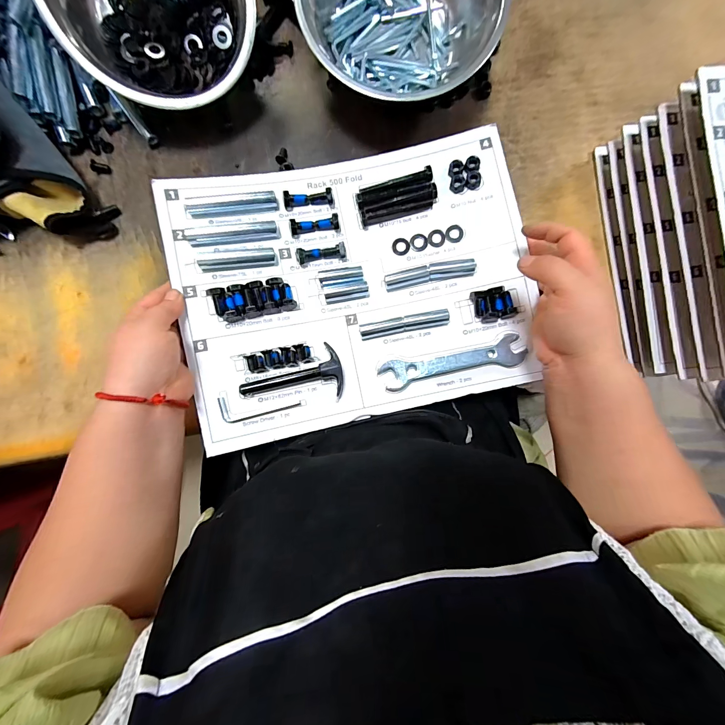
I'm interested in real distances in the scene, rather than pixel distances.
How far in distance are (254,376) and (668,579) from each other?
13.23 inches

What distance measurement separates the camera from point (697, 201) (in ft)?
0.992

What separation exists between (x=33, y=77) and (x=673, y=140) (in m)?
0.662

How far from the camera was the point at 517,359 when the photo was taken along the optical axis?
33.5 cm

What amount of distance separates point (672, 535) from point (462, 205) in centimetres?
34.5

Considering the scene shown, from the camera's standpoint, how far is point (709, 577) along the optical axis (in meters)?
0.172

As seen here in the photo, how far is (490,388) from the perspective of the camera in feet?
1.122

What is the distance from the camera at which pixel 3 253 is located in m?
0.366

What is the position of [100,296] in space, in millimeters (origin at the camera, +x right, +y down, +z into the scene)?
(-300, -76, 370)

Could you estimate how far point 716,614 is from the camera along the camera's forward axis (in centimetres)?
14.3

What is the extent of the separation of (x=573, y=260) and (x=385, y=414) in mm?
227

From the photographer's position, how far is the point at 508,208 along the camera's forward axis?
1.124ft

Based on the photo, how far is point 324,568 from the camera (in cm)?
16.7

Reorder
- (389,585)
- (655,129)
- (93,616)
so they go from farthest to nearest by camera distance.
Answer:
(655,129) > (93,616) > (389,585)

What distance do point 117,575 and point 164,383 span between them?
0.485 ft

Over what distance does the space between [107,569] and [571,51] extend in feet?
2.421

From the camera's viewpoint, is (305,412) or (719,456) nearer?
(305,412)

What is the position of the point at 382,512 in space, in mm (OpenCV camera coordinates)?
(12, 91, 192)

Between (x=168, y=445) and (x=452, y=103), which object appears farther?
(x=452, y=103)

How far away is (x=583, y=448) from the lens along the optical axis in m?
0.278

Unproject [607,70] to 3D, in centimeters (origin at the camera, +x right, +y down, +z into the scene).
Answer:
(31.4, -37.4, 40.7)

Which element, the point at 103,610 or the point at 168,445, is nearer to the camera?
the point at 103,610

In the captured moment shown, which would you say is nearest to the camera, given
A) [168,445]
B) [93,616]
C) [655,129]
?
[93,616]
